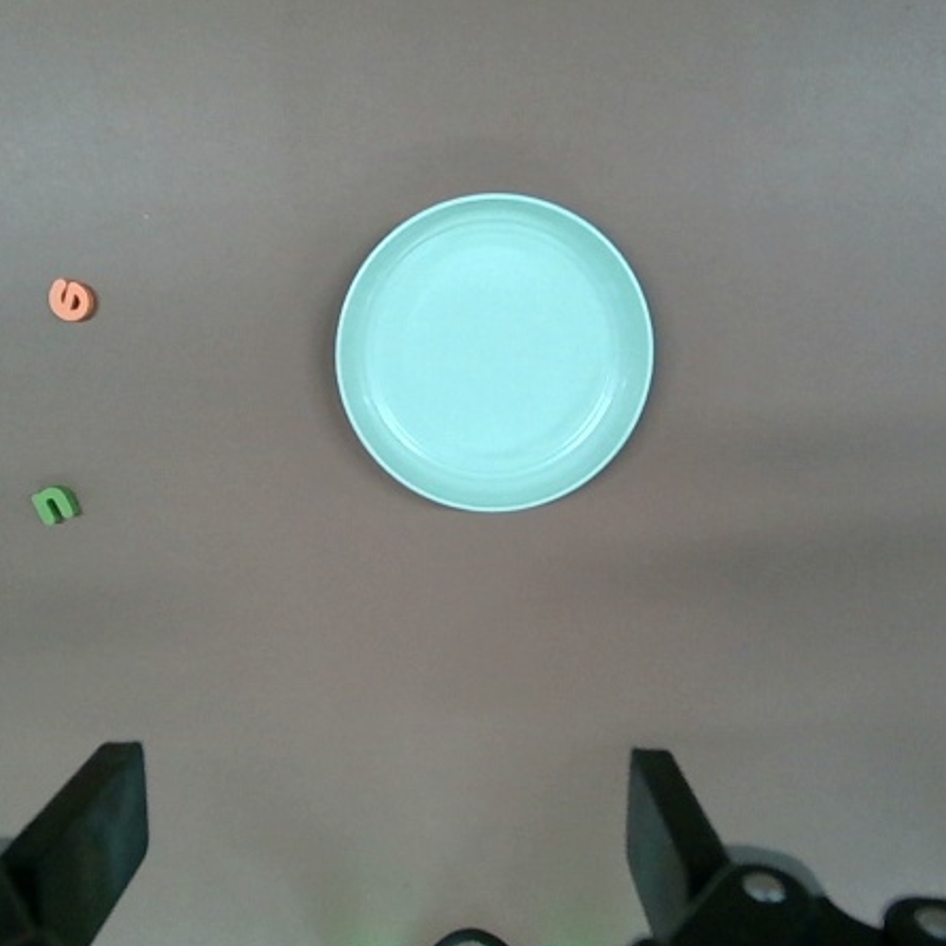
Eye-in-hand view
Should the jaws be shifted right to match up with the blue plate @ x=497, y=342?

yep

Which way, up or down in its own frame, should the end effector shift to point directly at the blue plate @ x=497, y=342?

Move up.

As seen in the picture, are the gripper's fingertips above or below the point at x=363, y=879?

In the picture, the gripper's fingertips are above the point at x=363, y=879.

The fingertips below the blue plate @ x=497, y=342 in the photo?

Yep.

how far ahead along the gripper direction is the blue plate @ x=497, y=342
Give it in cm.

38.1 centimeters ahead.

